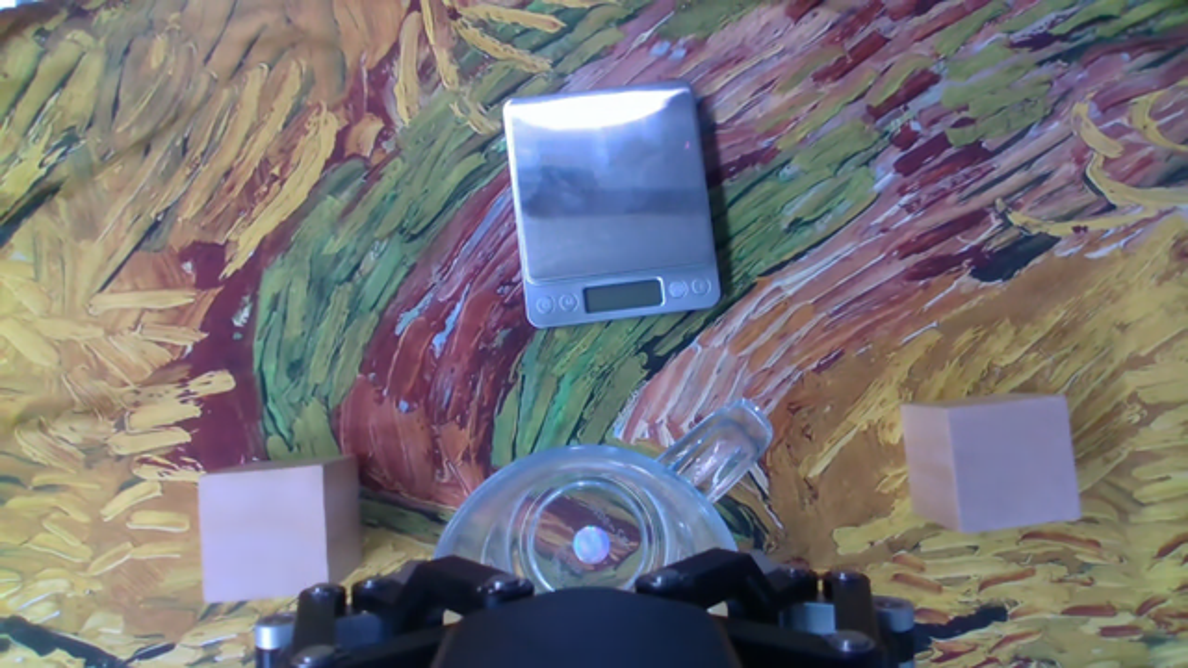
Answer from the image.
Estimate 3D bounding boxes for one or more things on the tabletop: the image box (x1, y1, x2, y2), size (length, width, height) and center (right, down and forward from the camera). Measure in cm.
wooden cube: [199, 456, 362, 603]; [6.2, 6.1, 5.7]; [-15.2, 9.3, 42.3] cm
wooden cube: [902, 395, 1080, 533]; [6.3, 6.2, 5.8]; [19.6, 6.2, 42.8] cm

